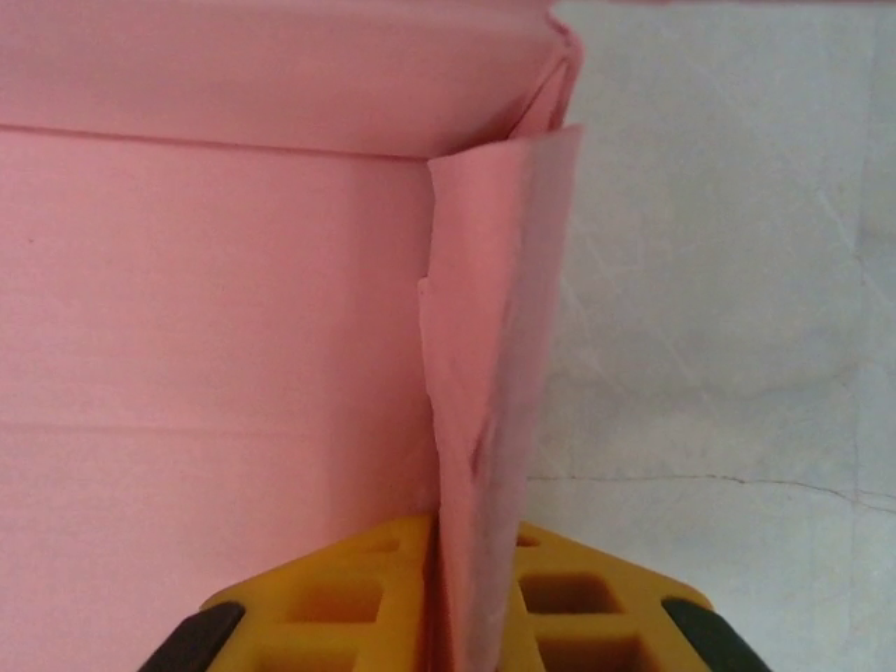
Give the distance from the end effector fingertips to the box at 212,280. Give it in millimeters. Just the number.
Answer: 57
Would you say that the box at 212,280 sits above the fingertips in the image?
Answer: yes
